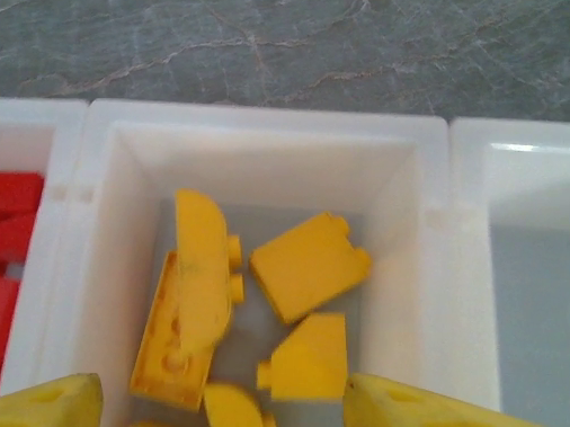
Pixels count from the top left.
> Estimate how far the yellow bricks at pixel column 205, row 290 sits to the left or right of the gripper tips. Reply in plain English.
Roughly 0.006 m to the left.
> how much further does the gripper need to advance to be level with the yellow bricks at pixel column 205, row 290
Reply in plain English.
0.069 m ahead.
